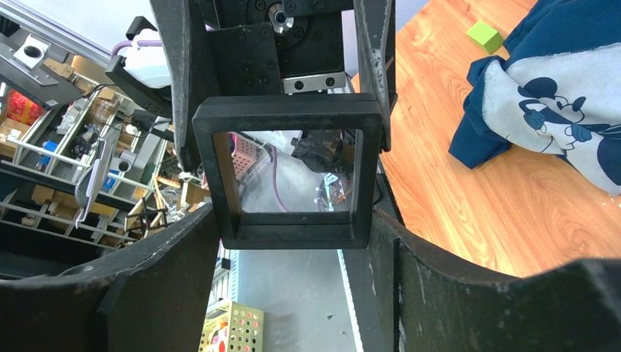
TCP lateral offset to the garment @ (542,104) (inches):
right: 9
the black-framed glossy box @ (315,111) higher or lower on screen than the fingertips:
higher
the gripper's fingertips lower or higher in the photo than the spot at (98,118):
lower
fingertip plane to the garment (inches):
7
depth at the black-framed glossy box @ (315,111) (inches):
4
